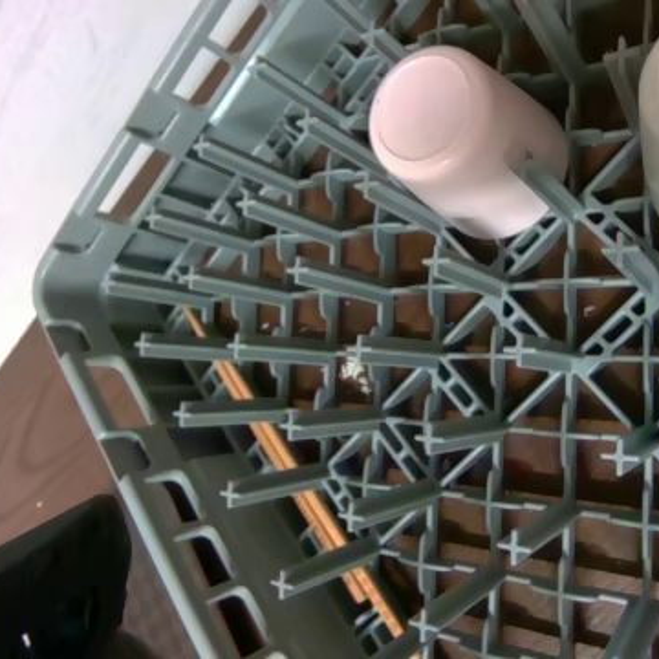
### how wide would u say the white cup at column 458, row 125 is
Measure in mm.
84 millimeters

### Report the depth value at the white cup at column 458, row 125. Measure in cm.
23.5 centimeters

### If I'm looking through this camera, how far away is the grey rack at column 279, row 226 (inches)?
14.1 inches

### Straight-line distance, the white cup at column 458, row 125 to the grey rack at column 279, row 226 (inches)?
6.3 inches

